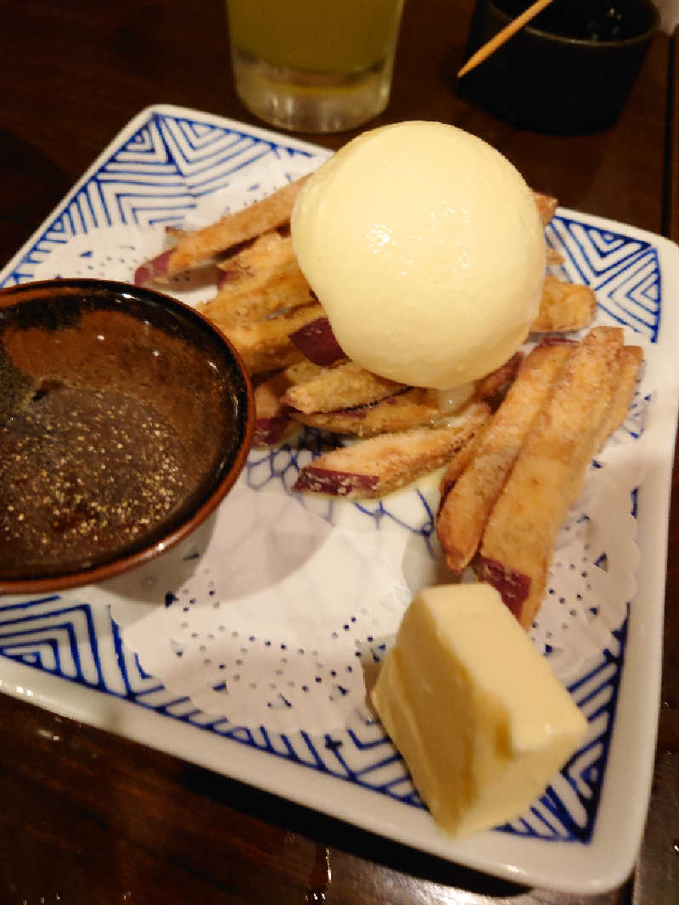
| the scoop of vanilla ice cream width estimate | 2 inches |
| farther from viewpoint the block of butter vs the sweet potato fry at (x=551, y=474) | the sweet potato fry |
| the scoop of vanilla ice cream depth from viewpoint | 8 inches |
